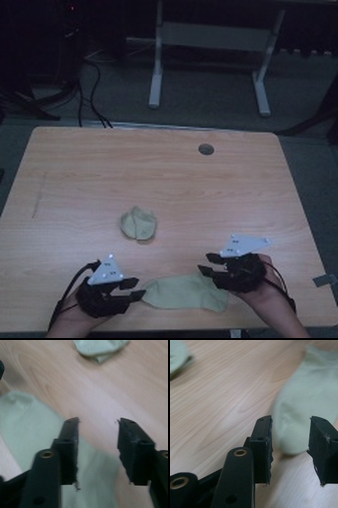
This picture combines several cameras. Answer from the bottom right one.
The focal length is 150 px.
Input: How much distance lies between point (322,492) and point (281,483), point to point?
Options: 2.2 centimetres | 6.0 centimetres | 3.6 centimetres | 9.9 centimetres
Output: 3.6 centimetres
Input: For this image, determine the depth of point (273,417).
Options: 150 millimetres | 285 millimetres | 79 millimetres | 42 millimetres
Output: 150 millimetres
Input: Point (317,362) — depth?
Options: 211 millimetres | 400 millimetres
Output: 211 millimetres
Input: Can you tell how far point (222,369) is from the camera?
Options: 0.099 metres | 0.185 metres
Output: 0.185 metres
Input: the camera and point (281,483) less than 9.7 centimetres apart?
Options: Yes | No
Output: No
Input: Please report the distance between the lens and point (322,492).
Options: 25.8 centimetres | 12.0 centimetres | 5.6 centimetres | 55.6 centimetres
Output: 12.0 centimetres
